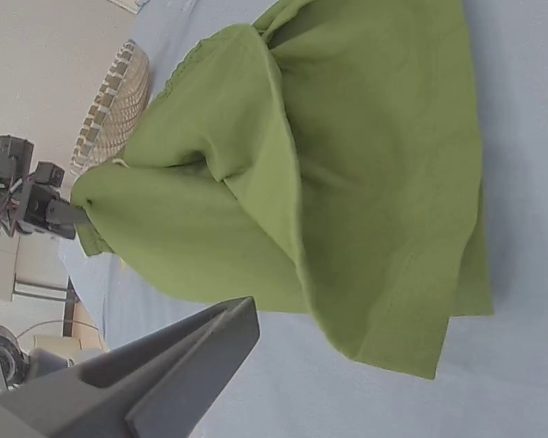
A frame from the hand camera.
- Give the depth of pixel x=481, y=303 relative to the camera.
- 12.9 centimeters
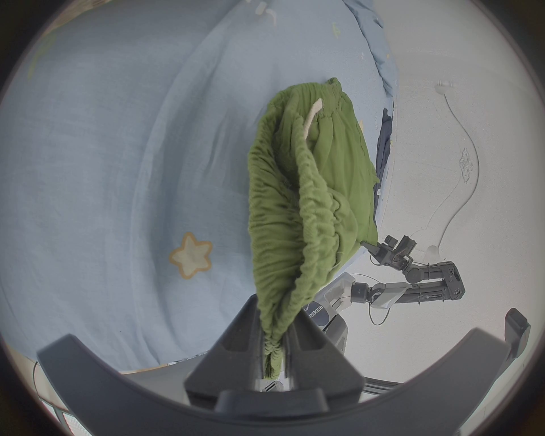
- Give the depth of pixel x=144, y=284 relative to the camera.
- 7.6 centimeters
